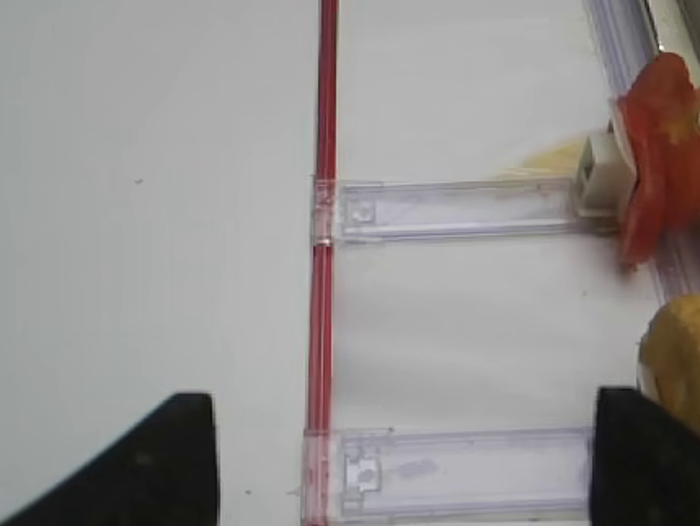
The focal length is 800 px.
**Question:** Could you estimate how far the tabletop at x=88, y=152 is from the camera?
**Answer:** 445 mm

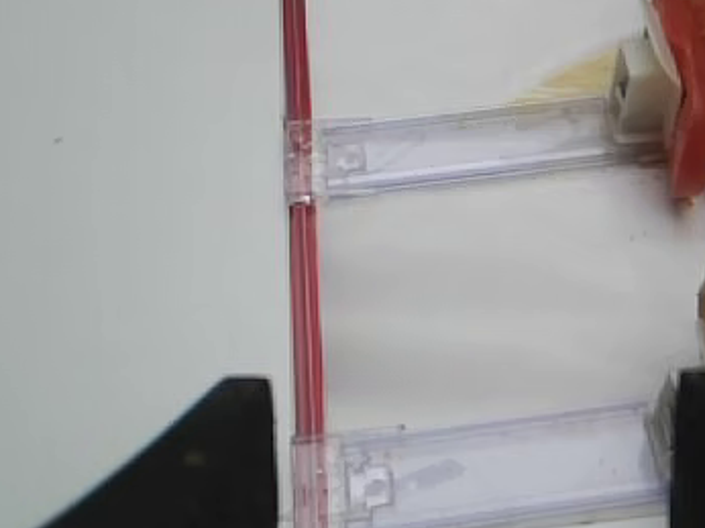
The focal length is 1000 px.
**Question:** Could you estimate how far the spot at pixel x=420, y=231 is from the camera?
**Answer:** 385 mm

